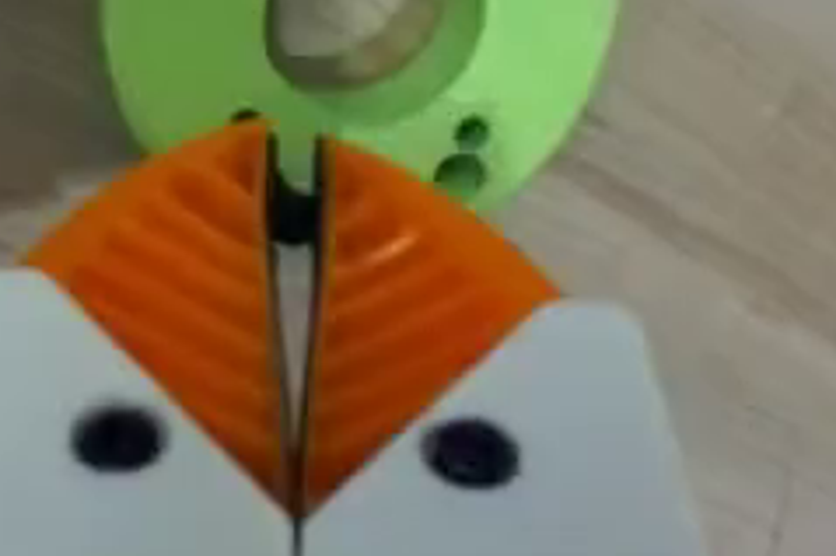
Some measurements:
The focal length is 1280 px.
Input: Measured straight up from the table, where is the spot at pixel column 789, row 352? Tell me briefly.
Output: Measured up from the table, the spot at pixel column 789, row 352 is at 0 mm.
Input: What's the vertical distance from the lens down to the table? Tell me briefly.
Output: The lens's height over the table is 215 mm.
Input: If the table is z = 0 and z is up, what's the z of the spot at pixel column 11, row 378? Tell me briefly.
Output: Measured up from the table, the spot at pixel column 11, row 378 is at 114 mm.
